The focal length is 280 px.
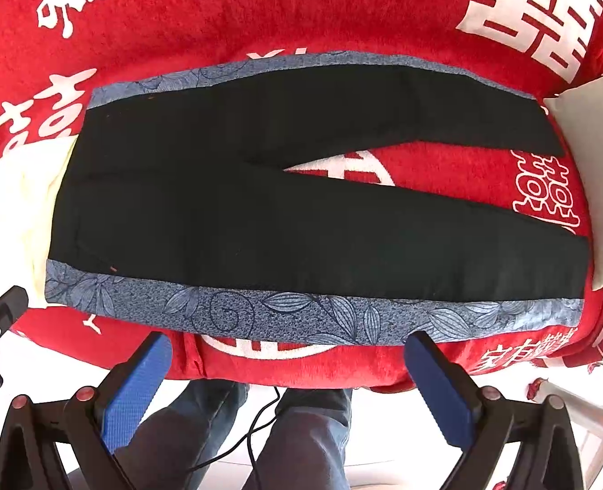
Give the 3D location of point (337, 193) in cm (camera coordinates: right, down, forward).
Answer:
(3.7, -5.2, 27.8)

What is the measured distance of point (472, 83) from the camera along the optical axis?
0.32 metres

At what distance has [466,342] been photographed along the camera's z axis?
0.28m

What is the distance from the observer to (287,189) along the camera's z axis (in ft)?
0.92

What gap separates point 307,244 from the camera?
0.27 m

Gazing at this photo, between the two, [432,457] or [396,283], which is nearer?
[396,283]

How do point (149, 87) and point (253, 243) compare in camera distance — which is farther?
point (149, 87)

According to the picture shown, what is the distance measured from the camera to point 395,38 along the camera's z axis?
0.33 meters

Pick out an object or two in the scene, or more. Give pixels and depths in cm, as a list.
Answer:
- black pants [294, 218]: 27.6 cm

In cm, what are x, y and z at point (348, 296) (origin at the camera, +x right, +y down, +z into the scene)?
(4.6, 5.0, 26.9)

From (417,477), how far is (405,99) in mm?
1250

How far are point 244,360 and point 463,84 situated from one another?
19.53 inches

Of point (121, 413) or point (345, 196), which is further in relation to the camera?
point (345, 196)

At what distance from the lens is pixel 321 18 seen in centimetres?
30.8

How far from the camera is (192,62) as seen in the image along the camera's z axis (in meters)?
0.35

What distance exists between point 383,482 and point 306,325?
3.325 ft

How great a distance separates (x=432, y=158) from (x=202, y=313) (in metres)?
0.32

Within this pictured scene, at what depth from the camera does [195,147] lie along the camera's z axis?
30.8 cm
